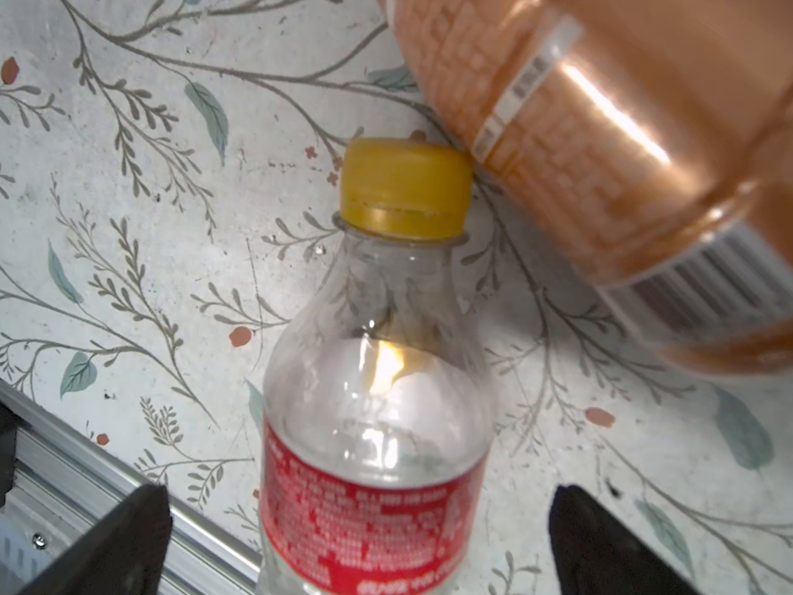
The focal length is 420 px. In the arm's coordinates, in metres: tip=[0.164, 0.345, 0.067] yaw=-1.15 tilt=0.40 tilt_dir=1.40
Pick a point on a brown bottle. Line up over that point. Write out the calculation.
Brown bottle: at (660, 127)
Spot straight below the gripper: (356, 508)
Gap right in the image ≈ 0.045 m
Gap up in the image ≈ 0.075 m
Image right, in the arm's axes = (cos(yaw), sin(yaw)) = (cos(-1.15), sin(-1.15)) = (0.408, -0.913)
Image up, in the arm's axes = (-sin(yaw), cos(yaw)) = (0.913, 0.408)
Move = gap right × image right + gap up × image up = 0.045 × (0.408, -0.913) + 0.075 × (0.913, 0.408) = (0.087, -0.010) m
New position = tip + move = (0.164, 0.345) + (0.087, -0.010) = (0.251, 0.335) m
Distance to move = √(0.087² + (-0.010)²) = 0.088 m
Lined up to begin with (within 0.02 m)? 0.088 ≥ 0.02, so no
